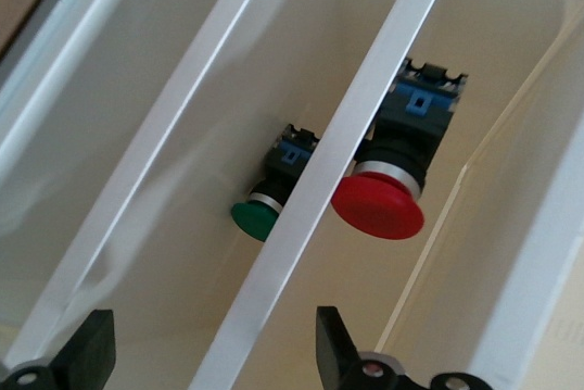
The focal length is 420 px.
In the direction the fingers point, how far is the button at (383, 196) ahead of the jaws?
8 mm.
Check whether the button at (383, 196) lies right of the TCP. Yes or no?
yes
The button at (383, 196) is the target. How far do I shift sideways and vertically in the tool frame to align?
66 mm to the right / 49 mm up.
